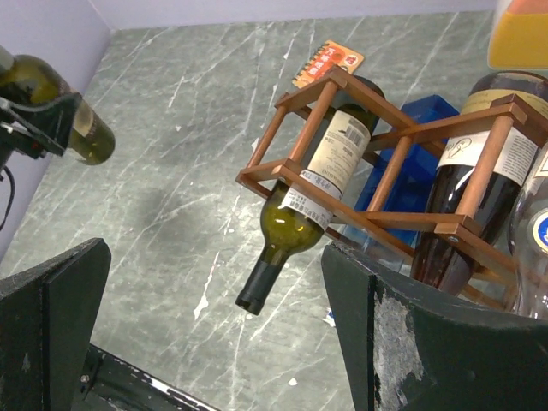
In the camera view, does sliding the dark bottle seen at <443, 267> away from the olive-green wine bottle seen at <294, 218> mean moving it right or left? Right.
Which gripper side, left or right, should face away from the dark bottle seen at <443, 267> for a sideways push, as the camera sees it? Left.
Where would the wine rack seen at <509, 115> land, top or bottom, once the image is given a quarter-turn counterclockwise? Top.
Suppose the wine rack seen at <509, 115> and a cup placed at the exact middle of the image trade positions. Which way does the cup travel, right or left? Right.
